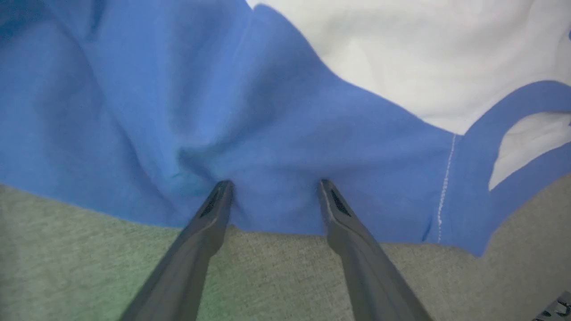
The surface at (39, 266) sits 7.6cm from the camera.
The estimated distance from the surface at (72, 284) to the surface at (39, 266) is 1.4cm.
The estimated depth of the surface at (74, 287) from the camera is 7.8cm.
